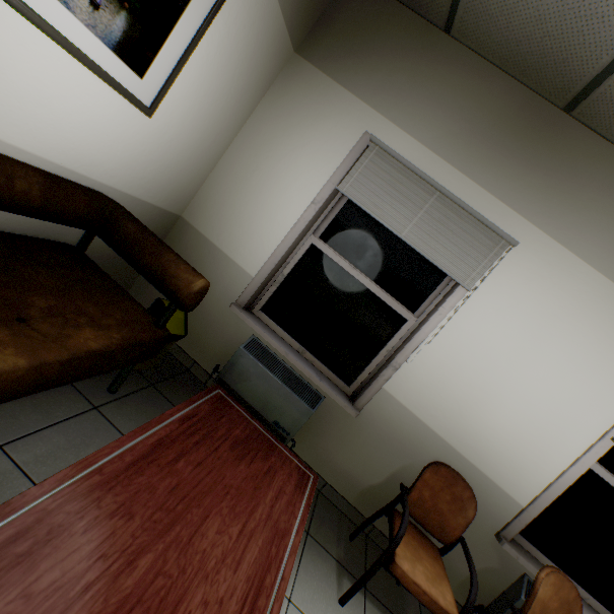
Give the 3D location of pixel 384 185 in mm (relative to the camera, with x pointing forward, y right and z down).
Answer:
(2465, 582, -919)

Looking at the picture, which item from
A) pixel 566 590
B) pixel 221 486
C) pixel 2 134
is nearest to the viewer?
pixel 221 486

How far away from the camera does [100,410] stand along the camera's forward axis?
74.7 inches

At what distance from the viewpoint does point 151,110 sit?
6.30 ft

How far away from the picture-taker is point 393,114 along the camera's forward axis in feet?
8.12

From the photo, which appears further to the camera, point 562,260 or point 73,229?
point 562,260

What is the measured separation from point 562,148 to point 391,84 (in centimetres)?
130

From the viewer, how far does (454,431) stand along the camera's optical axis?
2460 mm

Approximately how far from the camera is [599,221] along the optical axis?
224 cm

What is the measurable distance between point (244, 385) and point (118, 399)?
0.90 meters

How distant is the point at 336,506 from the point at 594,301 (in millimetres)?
2453

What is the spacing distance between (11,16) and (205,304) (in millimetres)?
1929

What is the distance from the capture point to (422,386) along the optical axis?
249cm

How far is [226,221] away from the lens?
2.76m

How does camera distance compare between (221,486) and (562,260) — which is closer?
(221,486)

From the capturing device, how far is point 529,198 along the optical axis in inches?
91.2

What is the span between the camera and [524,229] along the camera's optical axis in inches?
91.7

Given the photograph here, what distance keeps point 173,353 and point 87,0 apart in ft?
7.49

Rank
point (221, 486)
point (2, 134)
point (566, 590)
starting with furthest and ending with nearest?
point (566, 590) > point (2, 134) > point (221, 486)

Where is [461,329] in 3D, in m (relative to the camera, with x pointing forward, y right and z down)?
(2.43, 1.15, 0.17)

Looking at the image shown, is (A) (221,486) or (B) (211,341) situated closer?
(A) (221,486)

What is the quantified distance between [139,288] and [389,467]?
263 centimetres

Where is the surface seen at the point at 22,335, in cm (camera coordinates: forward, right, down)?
(125, -109, 11)
